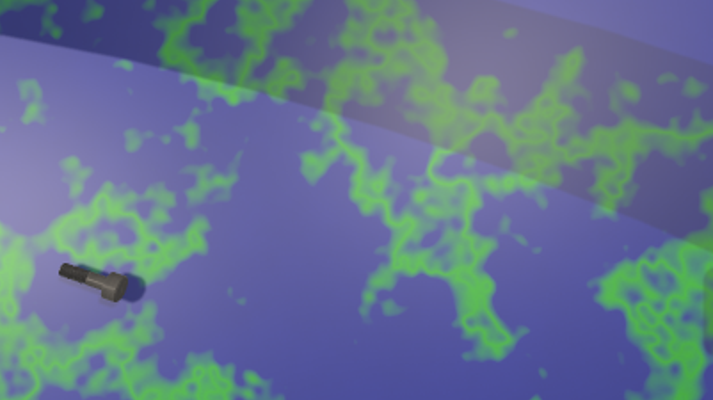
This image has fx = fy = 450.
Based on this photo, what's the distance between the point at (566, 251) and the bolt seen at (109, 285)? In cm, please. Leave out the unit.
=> 18.6
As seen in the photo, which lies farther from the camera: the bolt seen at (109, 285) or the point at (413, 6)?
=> point at (413, 6)
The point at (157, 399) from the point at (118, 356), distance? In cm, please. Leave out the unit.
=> 2.4
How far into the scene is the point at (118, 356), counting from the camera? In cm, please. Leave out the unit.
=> 17.1
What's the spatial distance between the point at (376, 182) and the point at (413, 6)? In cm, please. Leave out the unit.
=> 7.7
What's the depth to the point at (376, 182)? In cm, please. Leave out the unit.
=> 19.4
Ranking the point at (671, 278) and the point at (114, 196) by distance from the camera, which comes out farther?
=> point at (671, 278)
